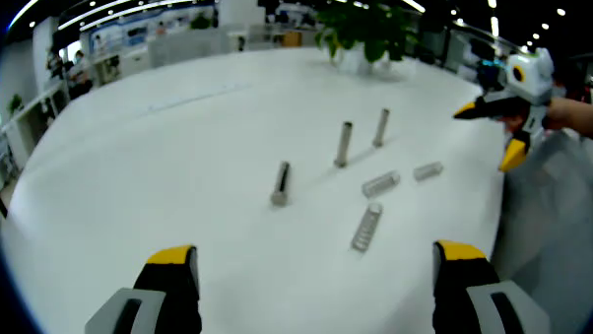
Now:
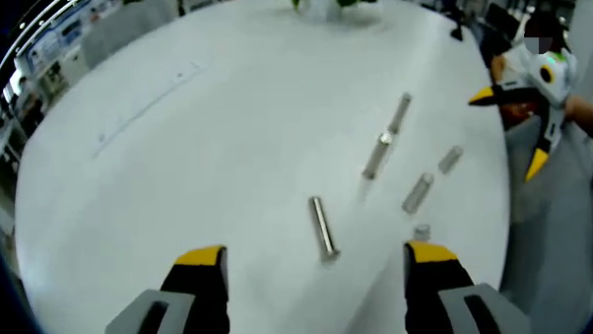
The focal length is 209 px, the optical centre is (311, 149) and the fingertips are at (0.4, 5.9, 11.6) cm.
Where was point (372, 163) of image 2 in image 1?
[341, 148]
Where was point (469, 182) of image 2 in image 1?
[445, 194]
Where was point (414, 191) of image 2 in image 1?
[377, 179]
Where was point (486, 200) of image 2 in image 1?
[462, 212]
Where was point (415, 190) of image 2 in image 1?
[378, 179]
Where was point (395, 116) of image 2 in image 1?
[378, 130]
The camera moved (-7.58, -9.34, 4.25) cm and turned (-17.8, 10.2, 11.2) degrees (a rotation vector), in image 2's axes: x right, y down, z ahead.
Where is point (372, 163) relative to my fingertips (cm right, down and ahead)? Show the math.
Same point in image 1: (341, 148)
Lens distortion: small
Without the rotation = (341, 148) rotated by (17.8, -10.2, -11.2) degrees = (297, 79)
Shift in y = 79 - 163 = -84 px
Pixels from centre = 79 - 149 = -70 px
Depth = (focal length * move down - pixels from centre * move ahead) / shift = (209 * (-9.34) - (-70) * 4.25) / (-84) = (-1952.06 - (-297.5)) / (-84) = -1654.56 / (-84) = 19.7 cm
Right of the camera: about 5.9 cm
Down from the camera: about 1.3 cm
From the fingertips = (right, down, depth) - fingertips = (5.9, 1.3, 19.7) - (0.4, 5.9, 11.6) = (5.5, -4.6, 8.1) cm
Between the fingers? no
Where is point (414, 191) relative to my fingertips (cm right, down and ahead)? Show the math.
Same point in image 1: (377, 179)
Lens distortion: small
Without the rotation = (377, 179) rotated by (17.8, -10.2, -11.2) degrees = (336, 104)
Shift in y = 104 - 191 = -87 px
Pixels from centre = 104 - 149 = -45 px
Depth = (focal length * move down - pixels from centre * move ahead) / shift = (209 * (-9.34) - (-45) * 4.25) / (-87) = (-1952.06 - (-191.25)) / (-87) = -1760.81 / (-87) = 20.2 cm
Right of the camera: about 11.0 cm
Down from the camera: about 4.5 cm
From the fingertips = (right, down, depth) - fingertips = (11.0, 4.5, 20.2) - (0.4, 5.9, 11.6) = (10.6, -1.4, 8.6) cm
Between the fingers? no
